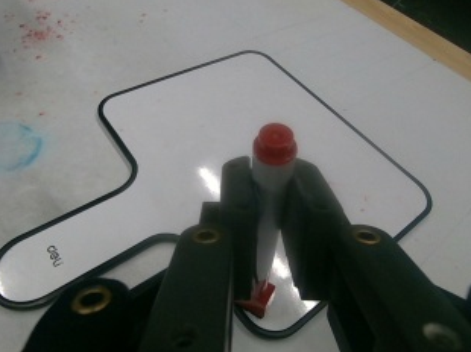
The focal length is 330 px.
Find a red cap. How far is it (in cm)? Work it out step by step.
Pixel: (274, 143)
Edge pixels: (275, 123), (275, 164)
Span in the image = 164 − 123 = 41 px
Actual span ≈ 1.1 cm
Depth = focal length × actual span ÷ span in the image = 330 × 1.1 ÷ 41 = 8.9 cm
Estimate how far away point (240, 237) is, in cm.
7.7
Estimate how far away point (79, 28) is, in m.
0.300
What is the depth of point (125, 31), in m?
0.307
